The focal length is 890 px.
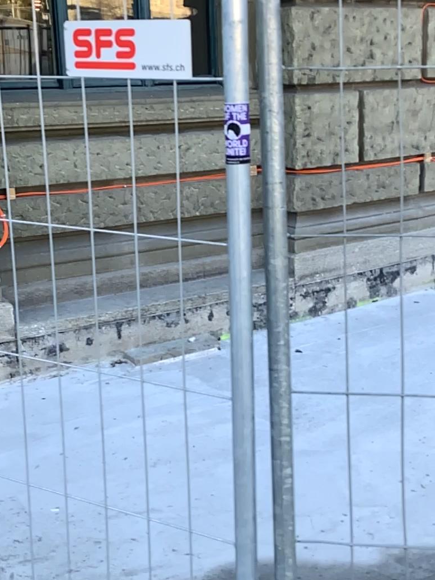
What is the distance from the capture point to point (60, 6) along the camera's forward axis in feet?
10.4

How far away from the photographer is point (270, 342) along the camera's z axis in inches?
61.0

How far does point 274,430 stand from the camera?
165 cm

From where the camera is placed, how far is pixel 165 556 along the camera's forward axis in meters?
2.97

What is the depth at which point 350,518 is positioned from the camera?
10.8 ft

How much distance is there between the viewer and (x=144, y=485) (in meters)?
2.40

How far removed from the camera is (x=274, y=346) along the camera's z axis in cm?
156

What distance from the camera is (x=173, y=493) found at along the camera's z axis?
337 centimetres
